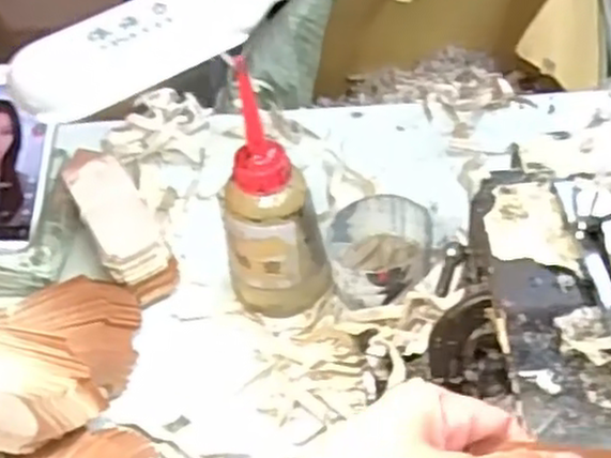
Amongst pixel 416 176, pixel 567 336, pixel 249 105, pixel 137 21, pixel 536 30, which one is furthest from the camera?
pixel 536 30

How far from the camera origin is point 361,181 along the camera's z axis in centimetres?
61.2

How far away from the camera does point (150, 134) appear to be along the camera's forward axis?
0.651 m

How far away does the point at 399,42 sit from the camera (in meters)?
1.283

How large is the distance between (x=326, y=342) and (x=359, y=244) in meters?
0.077

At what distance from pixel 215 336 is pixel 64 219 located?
0.479 feet

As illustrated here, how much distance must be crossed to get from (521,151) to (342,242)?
15.7 centimetres

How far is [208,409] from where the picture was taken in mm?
496

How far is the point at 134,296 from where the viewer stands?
529 millimetres

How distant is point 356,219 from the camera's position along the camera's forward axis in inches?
21.34

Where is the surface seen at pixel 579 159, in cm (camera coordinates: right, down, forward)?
(14.6, -3.7, 41.7)

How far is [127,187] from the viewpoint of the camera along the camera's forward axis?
56.6cm

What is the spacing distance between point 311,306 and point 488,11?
2.911 ft

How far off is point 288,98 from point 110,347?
53.8 centimetres

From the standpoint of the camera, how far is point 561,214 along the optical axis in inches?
15.42

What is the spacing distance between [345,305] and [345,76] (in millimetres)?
820

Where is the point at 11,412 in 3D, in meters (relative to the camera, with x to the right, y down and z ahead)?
(-0.150, 0.094, 0.422)

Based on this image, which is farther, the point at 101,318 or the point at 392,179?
the point at 392,179

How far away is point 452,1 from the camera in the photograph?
1265mm

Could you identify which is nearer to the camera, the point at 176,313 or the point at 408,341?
the point at 408,341

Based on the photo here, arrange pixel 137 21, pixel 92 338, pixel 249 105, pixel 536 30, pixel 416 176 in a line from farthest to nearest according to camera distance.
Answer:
pixel 536 30 → pixel 416 176 → pixel 92 338 → pixel 249 105 → pixel 137 21

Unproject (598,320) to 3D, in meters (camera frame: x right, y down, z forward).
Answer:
(0.131, 0.041, 0.346)

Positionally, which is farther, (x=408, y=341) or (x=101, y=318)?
(x=101, y=318)
